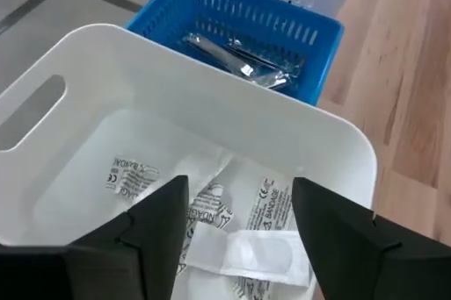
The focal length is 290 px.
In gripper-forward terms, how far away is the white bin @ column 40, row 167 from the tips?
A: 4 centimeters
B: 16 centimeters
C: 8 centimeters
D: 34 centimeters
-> C
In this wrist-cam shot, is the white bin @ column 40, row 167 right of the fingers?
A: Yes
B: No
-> B
